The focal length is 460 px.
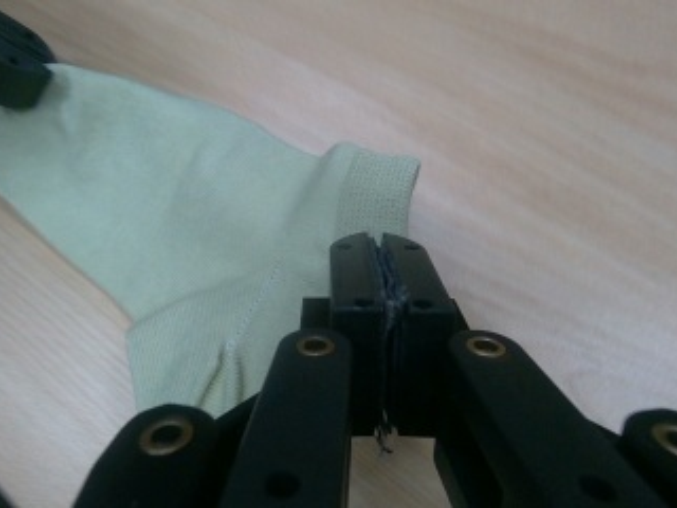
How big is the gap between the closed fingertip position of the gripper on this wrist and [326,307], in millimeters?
27

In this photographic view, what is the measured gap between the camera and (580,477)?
0.049 m

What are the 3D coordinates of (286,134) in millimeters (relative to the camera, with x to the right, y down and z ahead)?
(-21, -47, 182)

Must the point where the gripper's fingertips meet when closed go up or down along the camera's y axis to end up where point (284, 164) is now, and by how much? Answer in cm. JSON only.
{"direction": "up", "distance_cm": 3.8}

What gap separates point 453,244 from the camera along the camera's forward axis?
16.0 cm

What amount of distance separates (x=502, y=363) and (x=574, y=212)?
11.5 cm

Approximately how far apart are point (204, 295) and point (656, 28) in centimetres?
21.6

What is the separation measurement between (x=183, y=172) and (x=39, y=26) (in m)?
0.129

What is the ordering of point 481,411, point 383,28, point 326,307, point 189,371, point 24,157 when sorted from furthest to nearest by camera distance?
point 383,28, point 24,157, point 189,371, point 326,307, point 481,411

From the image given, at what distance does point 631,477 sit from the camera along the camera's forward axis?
1.91 inches

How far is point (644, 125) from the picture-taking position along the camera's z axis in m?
0.178

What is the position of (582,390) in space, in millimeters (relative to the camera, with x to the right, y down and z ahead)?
(73, 41, 139)

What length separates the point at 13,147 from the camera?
17.6 centimetres

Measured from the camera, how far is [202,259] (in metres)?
0.152

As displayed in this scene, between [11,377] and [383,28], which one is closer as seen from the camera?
[11,377]

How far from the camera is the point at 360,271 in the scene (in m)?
0.089

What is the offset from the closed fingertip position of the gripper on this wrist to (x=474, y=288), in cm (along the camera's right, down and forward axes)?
(3.9, 0.5, 4.0)

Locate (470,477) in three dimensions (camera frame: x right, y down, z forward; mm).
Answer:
(19, 32, 67)

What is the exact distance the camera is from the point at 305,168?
0.531 feet

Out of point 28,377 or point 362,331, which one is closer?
point 362,331

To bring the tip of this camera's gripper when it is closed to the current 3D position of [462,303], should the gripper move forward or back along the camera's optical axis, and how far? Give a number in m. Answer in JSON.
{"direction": "forward", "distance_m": 0.038}

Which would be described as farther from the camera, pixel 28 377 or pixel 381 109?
pixel 381 109

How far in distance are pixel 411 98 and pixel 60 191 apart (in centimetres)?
14.1

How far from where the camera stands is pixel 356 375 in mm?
78

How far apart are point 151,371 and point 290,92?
0.401 feet

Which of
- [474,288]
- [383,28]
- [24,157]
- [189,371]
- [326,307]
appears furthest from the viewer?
[383,28]

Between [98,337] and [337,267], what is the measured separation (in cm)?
10.2
